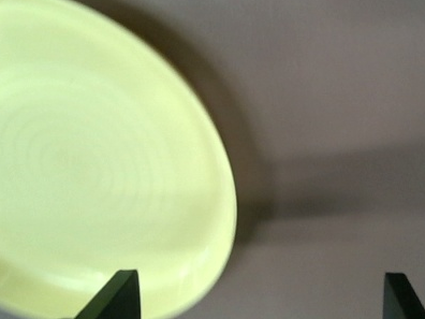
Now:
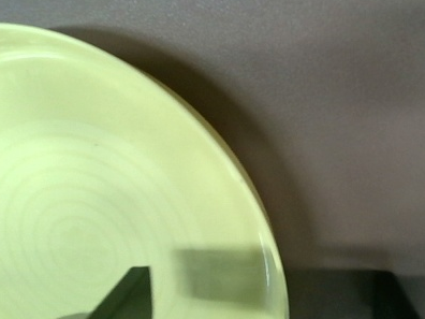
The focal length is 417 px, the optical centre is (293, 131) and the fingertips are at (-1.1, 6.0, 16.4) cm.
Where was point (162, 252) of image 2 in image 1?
[137, 167]
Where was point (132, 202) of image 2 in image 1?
[110, 128]
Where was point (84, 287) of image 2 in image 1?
[74, 196]
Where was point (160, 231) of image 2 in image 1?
[135, 151]
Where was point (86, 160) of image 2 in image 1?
[67, 95]
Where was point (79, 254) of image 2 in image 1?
[68, 170]
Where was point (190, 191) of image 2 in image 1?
[156, 117]
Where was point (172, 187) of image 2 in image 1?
[143, 115]
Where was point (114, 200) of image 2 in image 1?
[94, 127]
